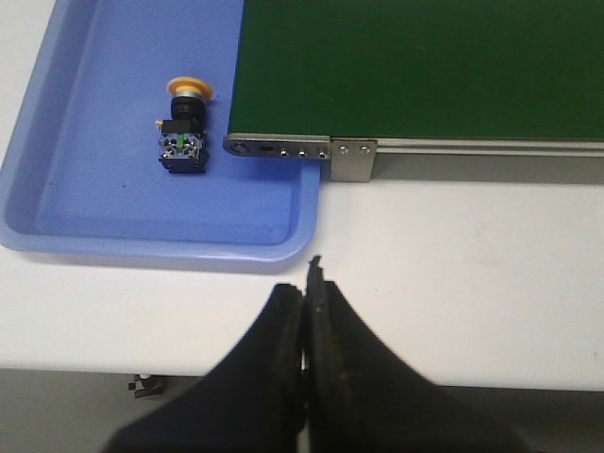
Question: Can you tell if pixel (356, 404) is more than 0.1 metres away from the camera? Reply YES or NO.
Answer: NO.

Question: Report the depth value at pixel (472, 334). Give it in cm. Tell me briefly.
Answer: Pixel (472, 334) is at a depth of 34 centimetres.

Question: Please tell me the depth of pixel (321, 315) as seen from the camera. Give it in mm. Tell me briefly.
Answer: Pixel (321, 315) lies at roughly 96 millimetres from the camera.

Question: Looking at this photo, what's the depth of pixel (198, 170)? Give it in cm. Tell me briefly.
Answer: Pixel (198, 170) appears at a camera distance of 39 centimetres.

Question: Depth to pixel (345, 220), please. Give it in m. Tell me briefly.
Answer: In this image, the depth of pixel (345, 220) is roughly 0.38 metres.

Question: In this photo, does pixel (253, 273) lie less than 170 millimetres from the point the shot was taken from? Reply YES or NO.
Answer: NO.

